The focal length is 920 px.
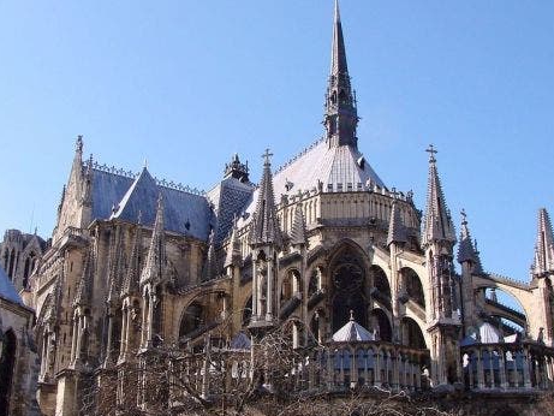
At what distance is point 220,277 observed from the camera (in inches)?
1559

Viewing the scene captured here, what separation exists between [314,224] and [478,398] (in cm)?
1339

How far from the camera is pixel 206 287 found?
36.4 m

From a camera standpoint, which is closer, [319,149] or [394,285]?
[394,285]

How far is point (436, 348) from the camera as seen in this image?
91.0 feet

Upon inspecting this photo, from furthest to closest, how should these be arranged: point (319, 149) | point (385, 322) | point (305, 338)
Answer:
point (319, 149) > point (385, 322) > point (305, 338)

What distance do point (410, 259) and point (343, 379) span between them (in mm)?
7711

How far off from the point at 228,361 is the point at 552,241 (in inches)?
612

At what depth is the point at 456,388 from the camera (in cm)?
2705

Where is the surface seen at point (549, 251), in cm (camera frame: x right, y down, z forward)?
(893, 144, 3051)

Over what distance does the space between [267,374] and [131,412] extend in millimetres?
2808

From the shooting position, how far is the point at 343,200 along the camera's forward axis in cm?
3909

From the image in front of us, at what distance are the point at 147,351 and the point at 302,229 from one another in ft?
35.0

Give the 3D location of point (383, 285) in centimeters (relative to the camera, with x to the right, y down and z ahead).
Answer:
(419, 304, 3628)

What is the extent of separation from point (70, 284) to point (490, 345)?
869 inches

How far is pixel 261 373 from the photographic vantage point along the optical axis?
18.1m

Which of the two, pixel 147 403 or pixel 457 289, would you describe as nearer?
pixel 147 403

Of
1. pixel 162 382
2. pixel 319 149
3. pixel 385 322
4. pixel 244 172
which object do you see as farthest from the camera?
pixel 244 172

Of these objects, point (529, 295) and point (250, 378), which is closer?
point (250, 378)

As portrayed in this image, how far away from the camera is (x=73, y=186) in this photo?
48.8 metres

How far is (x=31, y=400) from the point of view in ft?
107

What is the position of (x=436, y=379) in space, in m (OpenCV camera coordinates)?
(4.73, 5.07, 27.41)

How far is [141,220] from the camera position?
4477cm
